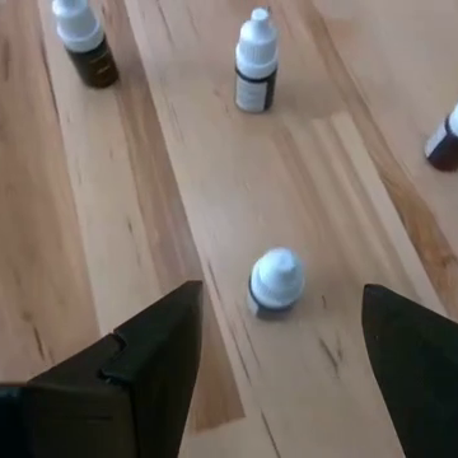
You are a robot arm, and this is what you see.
If the photo were rotated 90 degrees clockwise, would the small white-capped bottle near (x=257, y=46) appear below or above the small dropper bottle near (x=82, y=37)?
below

If a detector's box slid from the small white-capped bottle near (x=257, y=46) onto the small dropper bottle near (x=82, y=37) by mistake, did it slide left or right?
left

